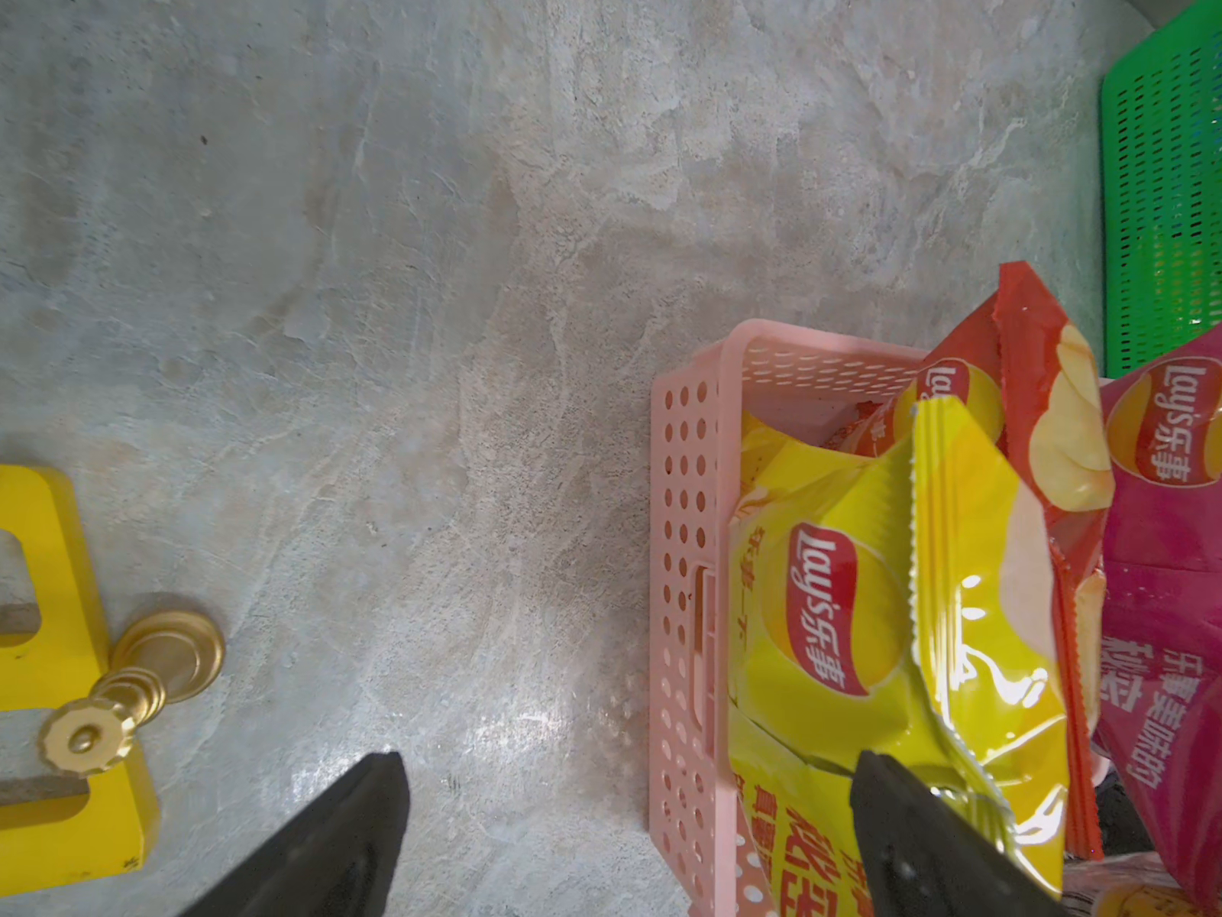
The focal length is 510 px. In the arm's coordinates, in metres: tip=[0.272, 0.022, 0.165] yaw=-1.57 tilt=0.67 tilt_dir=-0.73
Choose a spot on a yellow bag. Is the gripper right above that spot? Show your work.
Yellow bag: pixel (831, 618)
Spot straight below the gripper: (470, 602)
Gap right in the image ~ 0.052 m
Gap up in the image ~ 0.020 m, ignoring height (the point only appears below the landing spot because of the viewpoint)
Image right, in the arm's axes = (cos(yaw), sin(yaw)) = (cos(-1.57), sin(-1.57)) = (0.001, -1.000)
Image up, in the arm's axes = (-sin(yaw), cos(yaw)) = (1.000, 0.001)
Move = gap right * image right + gap up * image up = 0.052 * (0.001, -1.000) + 0.020 * (1.000, 0.001) = (0.020, -0.052) m
Goal = tip + move = (0.272, 0.022) + (0.020, -0.052) = (0.292, -0.030) m
Length of the move = sqrt(0.020**2 + (-0.052)**2) = 0.056 m
Lined up (within 0.02 m)? 0.056 >= 0.02, so no
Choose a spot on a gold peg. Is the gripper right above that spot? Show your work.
Gold peg: pixel (134, 690)
Spot straight below the gripper: (470, 602)
Gap right in the image ~ -0.102 m
Gap up in the image ~ -0.005 m
Image right, in the arm's axes = (cos(yaw), sin(yaw)) = (cos(-1.57), sin(-1.57)) = (0.001, -1.000)
Image up, in the arm's axes = (-sin(yaw), cos(yaw)) = (1.000, 0.001)
Move = gap right * image right + gap up * image up = -0.102 * (0.001, -1.000) + (-0.005) * (1.000, 0.001) = (-0.005, 0.102) m
Goal = tip + move = (0.272, 0.022) + (-0.005, 0.102) = (0.267, 0.124) m
Length of the move = sqrt((-0.005)**2 + 0.102**2) = 0.102 m
Lined up (within 0.02 m)? 0.102 >= 0.02, so no
